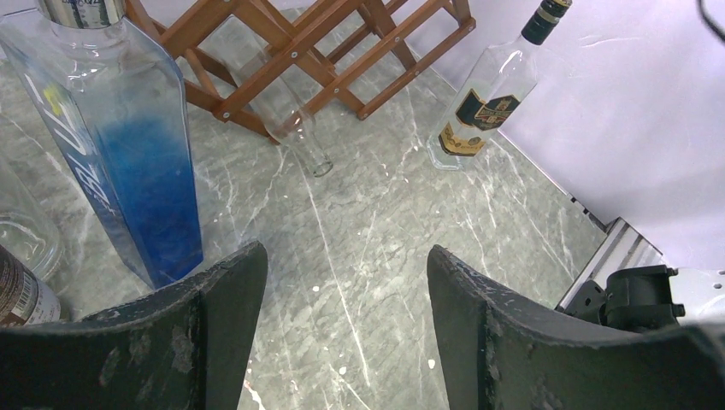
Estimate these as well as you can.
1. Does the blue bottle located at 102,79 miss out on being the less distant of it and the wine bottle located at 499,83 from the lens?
no
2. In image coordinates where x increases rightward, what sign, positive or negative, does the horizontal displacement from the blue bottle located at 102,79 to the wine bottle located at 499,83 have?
positive
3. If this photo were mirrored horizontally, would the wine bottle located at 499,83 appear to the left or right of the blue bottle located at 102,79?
left
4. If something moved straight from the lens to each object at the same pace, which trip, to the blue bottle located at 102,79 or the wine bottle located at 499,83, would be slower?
the wine bottle
